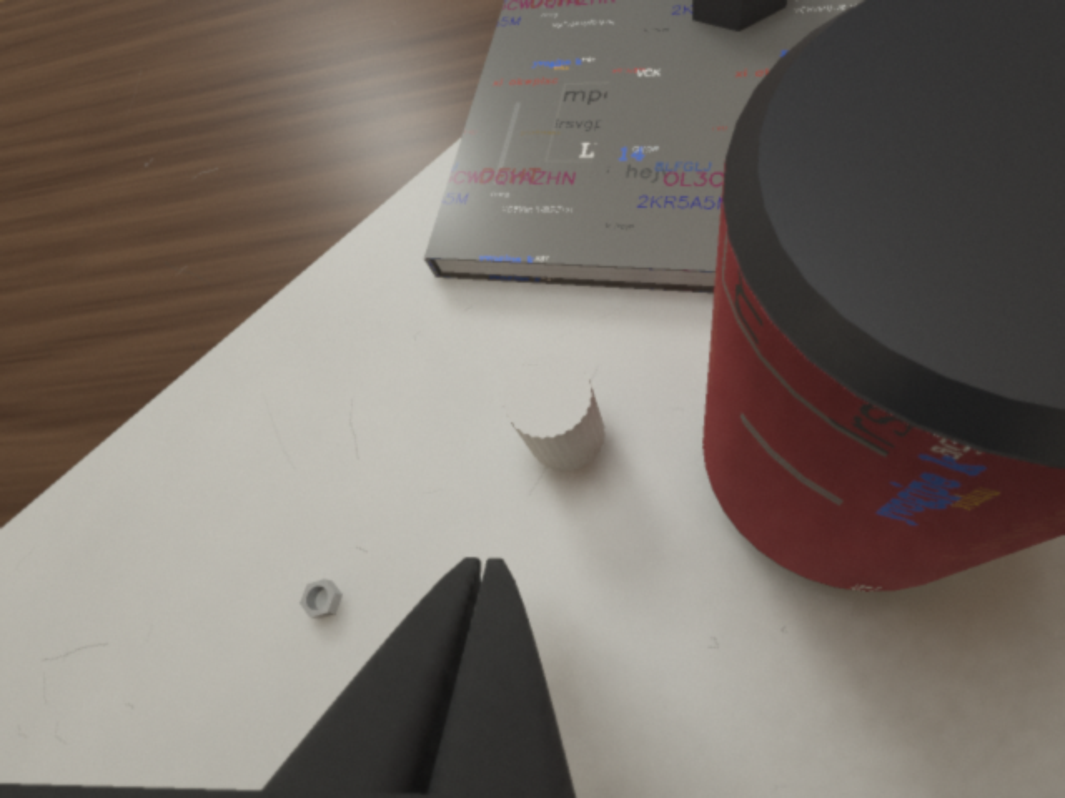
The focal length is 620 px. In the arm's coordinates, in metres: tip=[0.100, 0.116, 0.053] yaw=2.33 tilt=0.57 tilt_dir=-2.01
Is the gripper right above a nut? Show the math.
Nut: pixel (312, 594)
Where the gripper would land: (525, 592)
Offset right in the image ≈ -0.063 m
Offset up in the image ≈ -0.001 m
Image right, in the arm's axes = (cos(yaw), sin(yaw)) = (cos(2.33), sin(2.33)) = (-0.688, 0.725)
Image up, in the arm's axes = (-sin(yaw), cos(yaw)) = (-0.725, -0.688)
Move = offset right × image right + offset up × image up = -0.063 × (-0.688, 0.725) + (-0.001) × (-0.725, -0.688) = (0.044, -0.045) m
Goal = tip + move = (0.100, 0.116) + (0.044, -0.045) = (0.144, 0.071) m
Length of the move = √(0.044² + (-0.045)²) = 0.063 m
Lined up (within 0.02 m)? 0.063 ≥ 0.02, so no
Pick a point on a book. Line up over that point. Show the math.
Book: pixel (604, 143)
Where the gripper would land: (525, 592)
Offset right in the image ≈ 0.027 m
Offset up in the image ≈ 0.146 m
Image right, in the arm's axes = (cos(yaw), sin(yaw)) = (cos(2.33), sin(2.33)) = (-0.688, 0.725)
Image up, in the arm's axes = (-sin(yaw), cos(yaw)) = (-0.725, -0.688)
Move = offset right × image right + offset up × image up = 0.027 × (-0.688, 0.725) + 0.146 × (-0.725, -0.688) = (-0.124, -0.081) m
Goal = tip + move = (0.100, 0.116) + (-0.124, -0.081) = (-0.024, 0.035) m
Length of the move = √((-0.124)² + (-0.081)²) = 0.148 m
Already lined up (within 0.02 m)? 0.148 ≥ 0.02, so no
